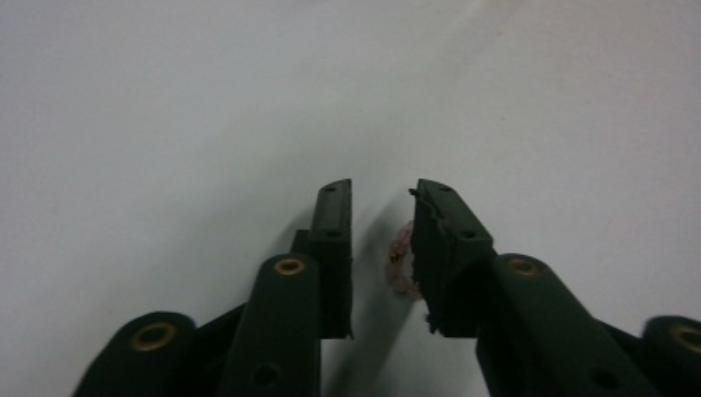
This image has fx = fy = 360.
Question: Which one's nearer, pixel (215, 53) or pixel (602, 196)?
Answer: pixel (602, 196)

Question: Which one's nearer, pixel (455, 100) or pixel (133, 222)?
Answer: pixel (133, 222)

Question: What's the distance to pixel (389, 298) from the camera position in cm? Number only.
Answer: 10.6

Question: the depth at pixel (627, 313) in cm? Number only.
Answer: 10.7

Question: Let me know the depth of pixel (270, 157). Answer in cm. Number only.
Answer: 12.5

